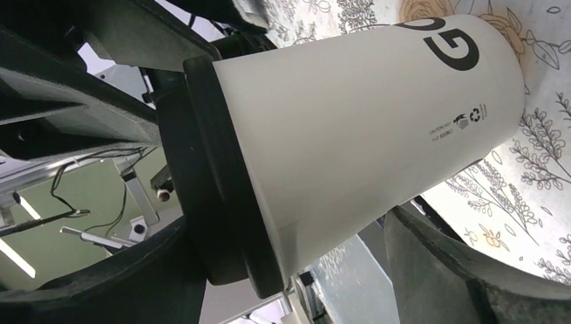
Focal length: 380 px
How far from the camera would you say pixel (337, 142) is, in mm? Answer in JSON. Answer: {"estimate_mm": 105}
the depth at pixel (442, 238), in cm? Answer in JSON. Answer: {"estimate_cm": 10.0}
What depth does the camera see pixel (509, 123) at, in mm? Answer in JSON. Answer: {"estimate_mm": 139}
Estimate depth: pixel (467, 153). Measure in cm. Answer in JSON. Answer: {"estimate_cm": 13.3}
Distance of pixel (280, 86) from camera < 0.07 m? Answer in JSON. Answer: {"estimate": false}
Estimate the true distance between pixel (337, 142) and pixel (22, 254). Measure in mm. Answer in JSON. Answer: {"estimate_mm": 3754}
